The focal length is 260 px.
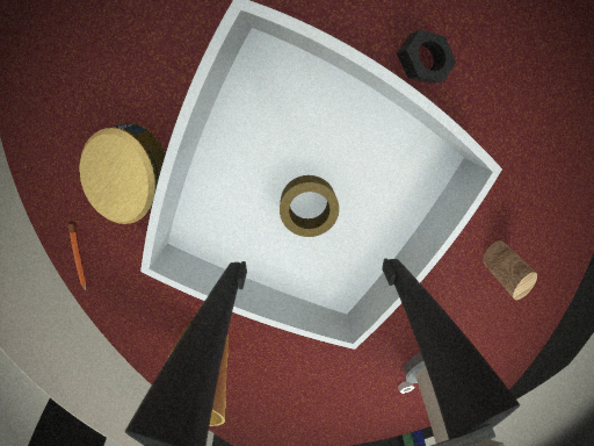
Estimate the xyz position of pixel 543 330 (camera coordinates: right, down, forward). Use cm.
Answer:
(57.9, 25.2, 36.8)

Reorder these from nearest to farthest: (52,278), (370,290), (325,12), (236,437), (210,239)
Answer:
(325,12) < (210,239) < (370,290) < (52,278) < (236,437)

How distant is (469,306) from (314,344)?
0.22 meters

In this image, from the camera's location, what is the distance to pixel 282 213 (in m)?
0.20

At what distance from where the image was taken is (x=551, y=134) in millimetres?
181

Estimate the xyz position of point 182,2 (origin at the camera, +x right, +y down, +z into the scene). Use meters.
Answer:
(-0.091, -0.176, 0.138)

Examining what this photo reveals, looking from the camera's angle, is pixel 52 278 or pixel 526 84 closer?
pixel 526 84

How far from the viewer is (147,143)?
0.17 metres

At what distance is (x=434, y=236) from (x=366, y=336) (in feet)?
0.39

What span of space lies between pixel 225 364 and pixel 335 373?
183 millimetres

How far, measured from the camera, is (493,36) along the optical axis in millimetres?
144

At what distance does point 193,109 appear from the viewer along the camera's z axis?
0.464ft

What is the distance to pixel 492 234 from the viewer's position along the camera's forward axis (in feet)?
0.79

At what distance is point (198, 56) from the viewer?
0.16m

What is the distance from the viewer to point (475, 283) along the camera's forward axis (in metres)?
0.27

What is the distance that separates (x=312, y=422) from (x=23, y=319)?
623 millimetres

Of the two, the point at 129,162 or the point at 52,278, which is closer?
the point at 129,162
